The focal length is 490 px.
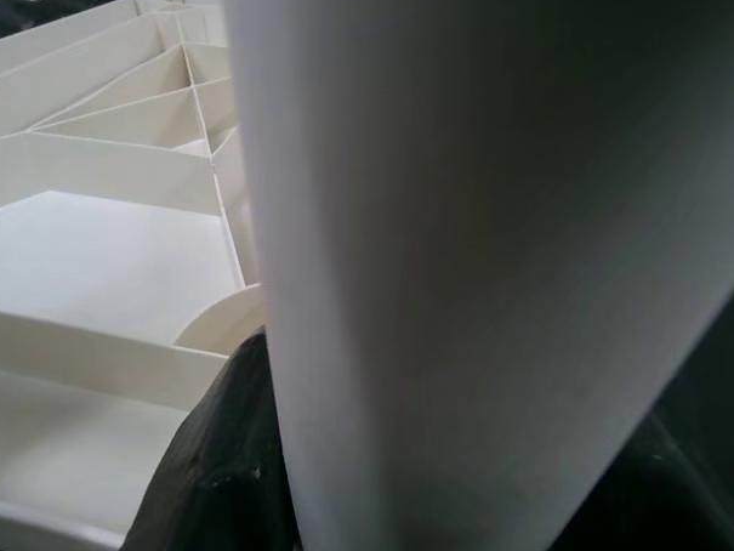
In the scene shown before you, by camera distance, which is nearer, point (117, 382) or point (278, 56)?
point (278, 56)

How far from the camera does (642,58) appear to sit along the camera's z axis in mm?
39

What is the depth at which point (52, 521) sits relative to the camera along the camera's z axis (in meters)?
0.105

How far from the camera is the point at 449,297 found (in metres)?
0.051

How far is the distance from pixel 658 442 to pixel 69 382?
0.553 ft

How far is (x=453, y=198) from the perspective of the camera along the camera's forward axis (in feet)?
0.152

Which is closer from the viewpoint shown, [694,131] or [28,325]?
[694,131]

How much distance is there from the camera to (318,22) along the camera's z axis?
1.71 inches

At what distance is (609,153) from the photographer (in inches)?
1.70

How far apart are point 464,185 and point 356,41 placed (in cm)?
1.6

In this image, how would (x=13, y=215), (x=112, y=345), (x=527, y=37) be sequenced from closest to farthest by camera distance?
(x=527, y=37) → (x=112, y=345) → (x=13, y=215)

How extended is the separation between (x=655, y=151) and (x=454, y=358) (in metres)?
0.028

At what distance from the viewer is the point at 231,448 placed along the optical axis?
58 mm

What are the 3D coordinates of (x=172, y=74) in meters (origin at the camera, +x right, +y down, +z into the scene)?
(-0.144, -0.149, 0.359)

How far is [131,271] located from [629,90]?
20.1cm

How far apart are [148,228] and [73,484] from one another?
0.126 m

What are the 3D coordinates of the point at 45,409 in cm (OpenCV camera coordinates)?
(-10.2, 4.3, 15.3)

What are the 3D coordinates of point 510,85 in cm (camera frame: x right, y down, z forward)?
(1.2, -1.6, 4.1)

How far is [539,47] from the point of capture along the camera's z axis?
4.0 centimetres

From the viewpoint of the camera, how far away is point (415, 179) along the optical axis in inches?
1.82

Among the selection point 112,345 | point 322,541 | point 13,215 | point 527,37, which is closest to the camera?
point 527,37

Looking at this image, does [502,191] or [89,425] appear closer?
[502,191]

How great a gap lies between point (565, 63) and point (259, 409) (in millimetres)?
50
